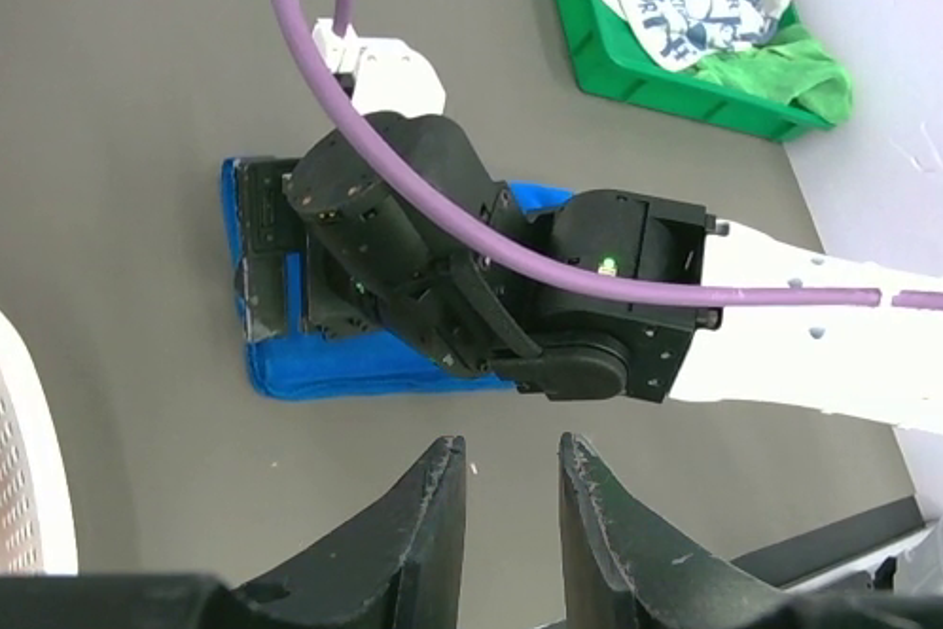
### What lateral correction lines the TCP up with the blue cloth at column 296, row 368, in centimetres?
About 13.6 centimetres to the left.

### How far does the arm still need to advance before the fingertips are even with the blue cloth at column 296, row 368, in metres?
Roughly 0.214 metres ahead of the tips.

